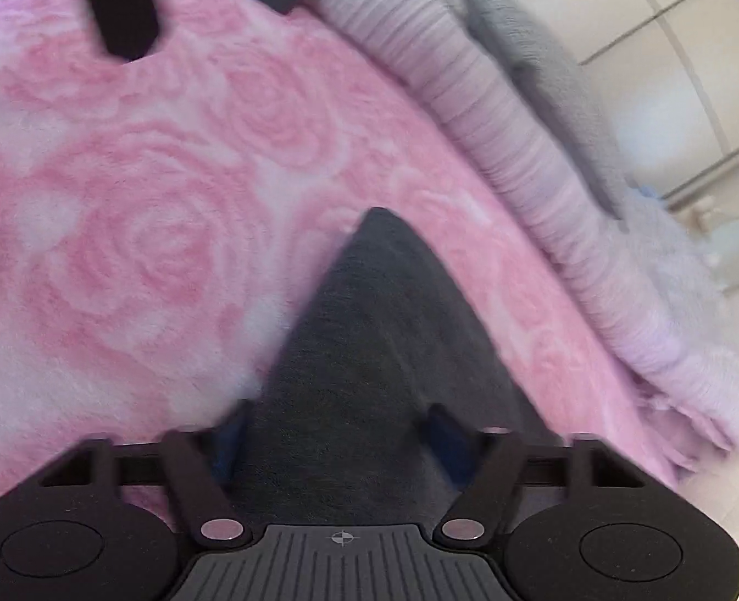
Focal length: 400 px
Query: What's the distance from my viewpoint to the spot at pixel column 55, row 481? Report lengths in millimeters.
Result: 59 millimeters.
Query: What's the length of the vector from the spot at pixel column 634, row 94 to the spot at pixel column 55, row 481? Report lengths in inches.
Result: 82.9 inches.
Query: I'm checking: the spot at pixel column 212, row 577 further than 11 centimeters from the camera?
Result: No.
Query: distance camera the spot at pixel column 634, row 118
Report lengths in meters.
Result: 1.475 meters.
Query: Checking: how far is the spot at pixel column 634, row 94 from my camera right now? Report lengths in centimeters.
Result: 141.2 centimeters.
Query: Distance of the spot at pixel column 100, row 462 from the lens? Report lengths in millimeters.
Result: 68 millimeters.
